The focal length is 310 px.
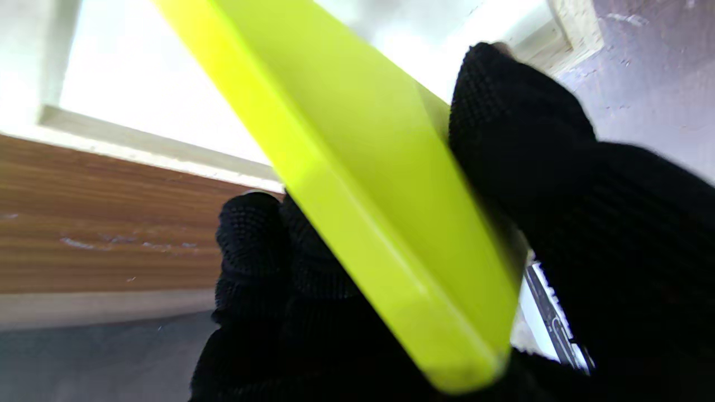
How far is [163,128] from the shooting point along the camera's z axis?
117 mm

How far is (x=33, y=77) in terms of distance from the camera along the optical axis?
85 millimetres

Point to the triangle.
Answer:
(358, 184)

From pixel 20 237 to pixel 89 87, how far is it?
0.513ft

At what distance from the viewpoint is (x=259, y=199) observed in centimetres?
9.1

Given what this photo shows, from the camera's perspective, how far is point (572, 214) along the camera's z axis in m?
0.06

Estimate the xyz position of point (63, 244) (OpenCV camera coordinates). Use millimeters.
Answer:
(-198, 31, 198)

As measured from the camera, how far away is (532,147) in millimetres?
62

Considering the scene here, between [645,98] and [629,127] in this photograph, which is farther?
[629,127]

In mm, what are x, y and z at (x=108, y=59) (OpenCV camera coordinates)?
(-75, -41, 88)

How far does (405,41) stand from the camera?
4.05 inches

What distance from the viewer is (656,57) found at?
147 millimetres

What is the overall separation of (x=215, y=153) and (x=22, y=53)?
0.214 feet

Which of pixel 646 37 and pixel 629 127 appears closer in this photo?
pixel 646 37

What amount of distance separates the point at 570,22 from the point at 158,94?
0.472 feet

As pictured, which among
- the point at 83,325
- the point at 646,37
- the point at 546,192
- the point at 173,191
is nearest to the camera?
the point at 546,192

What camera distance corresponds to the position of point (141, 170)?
0.15 m

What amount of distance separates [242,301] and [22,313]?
34.8 centimetres
